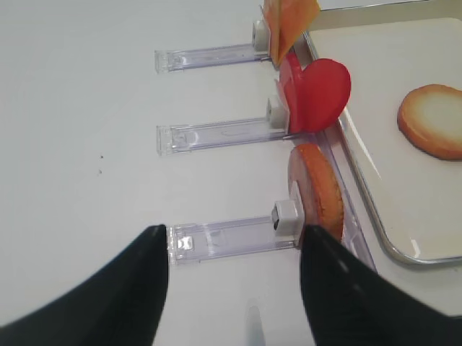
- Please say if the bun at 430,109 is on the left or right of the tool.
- Going by the photo, right.
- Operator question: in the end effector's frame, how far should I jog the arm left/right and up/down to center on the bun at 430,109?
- Shift 22.3 cm to the right and 2.6 cm down.
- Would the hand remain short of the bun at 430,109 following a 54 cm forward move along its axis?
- no
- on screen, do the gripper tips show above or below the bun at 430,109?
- In the image, the gripper tips are below the bun at 430,109.
